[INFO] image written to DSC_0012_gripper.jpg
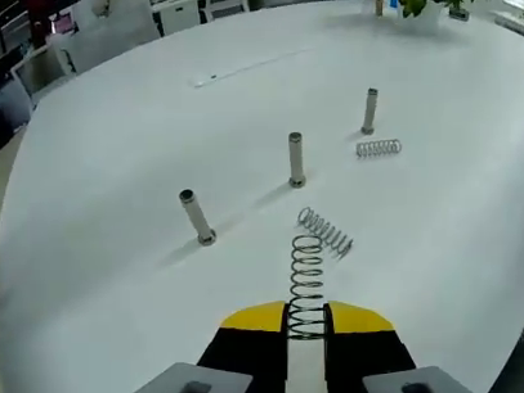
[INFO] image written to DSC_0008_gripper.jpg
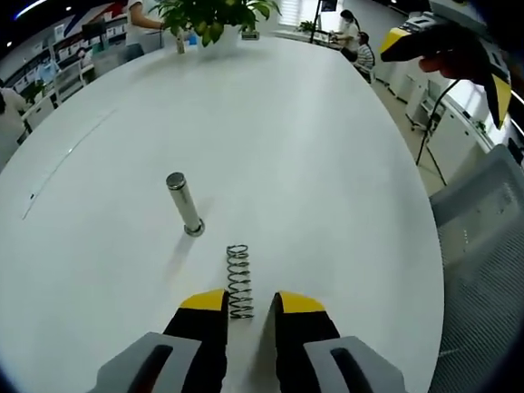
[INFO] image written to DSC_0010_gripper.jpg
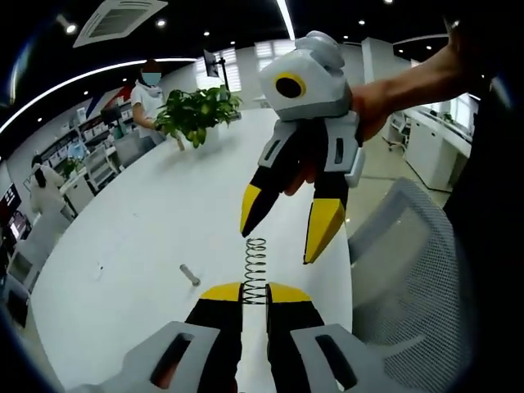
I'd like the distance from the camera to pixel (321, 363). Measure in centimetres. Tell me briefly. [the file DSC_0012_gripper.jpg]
Estimated at 15.9 centimetres.
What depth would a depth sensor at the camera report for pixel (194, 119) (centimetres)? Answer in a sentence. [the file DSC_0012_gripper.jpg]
The camera is 38.4 centimetres from pixel (194, 119).
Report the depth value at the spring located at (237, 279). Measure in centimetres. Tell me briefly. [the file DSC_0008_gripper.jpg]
Close to 12.5 centimetres.
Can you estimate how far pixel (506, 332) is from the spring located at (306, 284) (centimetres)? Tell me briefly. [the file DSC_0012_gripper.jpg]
17.4 centimetres or so.
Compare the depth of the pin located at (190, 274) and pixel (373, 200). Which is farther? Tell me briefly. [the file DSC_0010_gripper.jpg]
Pixel (373, 200), by depth.
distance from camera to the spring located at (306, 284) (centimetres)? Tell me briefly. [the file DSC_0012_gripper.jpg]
Roughly 19.5 centimetres.
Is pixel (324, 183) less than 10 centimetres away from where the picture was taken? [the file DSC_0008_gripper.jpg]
no
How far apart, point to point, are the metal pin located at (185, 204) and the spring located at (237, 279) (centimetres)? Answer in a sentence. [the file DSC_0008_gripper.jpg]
The distance is about 6.3 centimetres.
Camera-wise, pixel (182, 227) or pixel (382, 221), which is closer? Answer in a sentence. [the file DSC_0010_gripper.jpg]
Pixel (382, 221) is closer.
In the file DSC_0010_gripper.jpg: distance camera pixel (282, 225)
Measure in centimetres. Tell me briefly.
Somewhere near 36.4 centimetres.
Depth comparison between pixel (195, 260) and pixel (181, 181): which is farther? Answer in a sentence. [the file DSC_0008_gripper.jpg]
That would be pixel (195, 260).
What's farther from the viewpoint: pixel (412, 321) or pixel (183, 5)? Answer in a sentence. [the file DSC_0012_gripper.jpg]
It would be pixel (183, 5).
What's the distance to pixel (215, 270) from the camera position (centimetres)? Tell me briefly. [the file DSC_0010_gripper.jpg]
About 29.9 centimetres.
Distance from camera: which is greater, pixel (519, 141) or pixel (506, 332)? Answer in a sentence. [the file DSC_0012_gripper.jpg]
It's pixel (519, 141).
